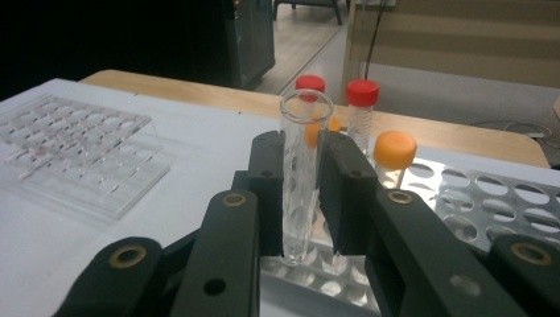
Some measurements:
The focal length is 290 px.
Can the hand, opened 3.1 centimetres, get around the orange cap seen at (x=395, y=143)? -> yes
